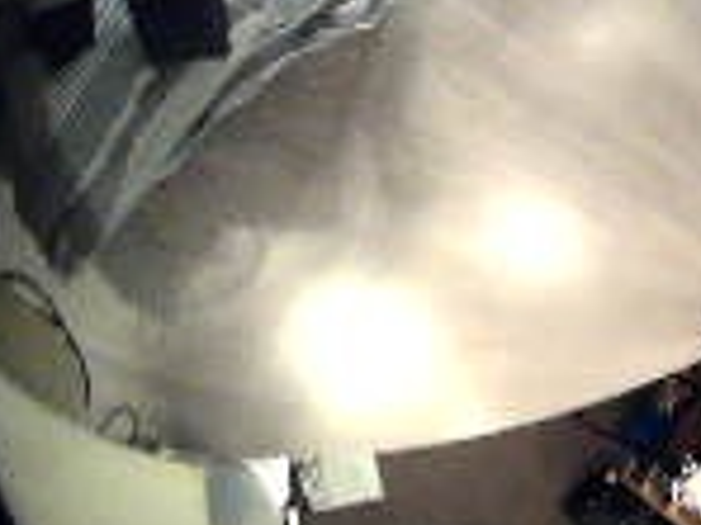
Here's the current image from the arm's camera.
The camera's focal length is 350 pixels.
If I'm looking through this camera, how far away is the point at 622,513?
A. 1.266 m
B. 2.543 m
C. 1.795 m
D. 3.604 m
A

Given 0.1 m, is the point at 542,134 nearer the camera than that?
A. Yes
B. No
B

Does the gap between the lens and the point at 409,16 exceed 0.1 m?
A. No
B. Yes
B

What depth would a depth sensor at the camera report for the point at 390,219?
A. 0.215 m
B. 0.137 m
A

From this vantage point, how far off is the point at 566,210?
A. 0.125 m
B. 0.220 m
B

